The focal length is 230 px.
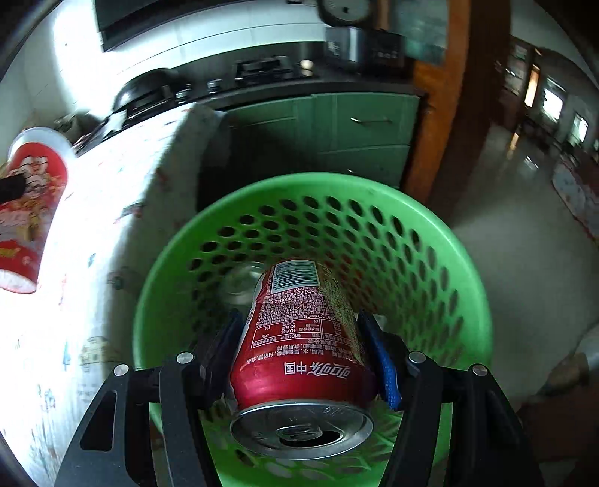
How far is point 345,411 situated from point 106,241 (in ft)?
0.820

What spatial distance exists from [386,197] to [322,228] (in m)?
0.085

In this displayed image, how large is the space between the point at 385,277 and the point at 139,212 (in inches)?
11.37

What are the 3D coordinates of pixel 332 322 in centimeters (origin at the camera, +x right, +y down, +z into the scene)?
(1.4, 2.8, 9.2)

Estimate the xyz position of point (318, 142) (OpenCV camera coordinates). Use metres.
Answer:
(0.064, -0.366, 0.684)

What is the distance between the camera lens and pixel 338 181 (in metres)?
0.220

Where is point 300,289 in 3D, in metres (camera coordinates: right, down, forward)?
(0.001, 0.017, 0.113)

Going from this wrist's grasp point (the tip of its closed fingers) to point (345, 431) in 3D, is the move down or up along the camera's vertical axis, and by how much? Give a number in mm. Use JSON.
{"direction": "down", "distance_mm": 37}

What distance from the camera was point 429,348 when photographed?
0.181 m

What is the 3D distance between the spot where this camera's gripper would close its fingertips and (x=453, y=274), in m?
0.136

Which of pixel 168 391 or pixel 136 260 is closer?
pixel 168 391

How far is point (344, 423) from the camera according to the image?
72 mm

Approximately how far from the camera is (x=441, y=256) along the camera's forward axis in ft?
0.578

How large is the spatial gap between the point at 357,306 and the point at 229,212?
23.3cm

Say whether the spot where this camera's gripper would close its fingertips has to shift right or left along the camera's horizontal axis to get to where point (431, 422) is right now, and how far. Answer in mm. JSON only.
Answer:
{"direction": "right", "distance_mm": 35}

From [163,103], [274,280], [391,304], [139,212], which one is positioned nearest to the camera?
[274,280]

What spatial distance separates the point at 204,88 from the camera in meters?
0.613

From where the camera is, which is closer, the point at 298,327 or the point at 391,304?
the point at 298,327

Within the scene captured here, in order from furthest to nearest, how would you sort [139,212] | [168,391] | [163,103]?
[163,103], [139,212], [168,391]

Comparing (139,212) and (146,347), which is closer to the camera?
(146,347)

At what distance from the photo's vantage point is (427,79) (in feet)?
1.779

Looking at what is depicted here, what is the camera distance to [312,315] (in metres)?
0.094

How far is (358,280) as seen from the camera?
0.307 meters

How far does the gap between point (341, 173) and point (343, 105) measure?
0.267 meters

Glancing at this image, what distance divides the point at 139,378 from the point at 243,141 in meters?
0.686

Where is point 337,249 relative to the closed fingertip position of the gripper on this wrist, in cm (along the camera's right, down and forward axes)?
(4.7, -4.3, 15.7)

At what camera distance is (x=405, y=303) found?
24.0 cm
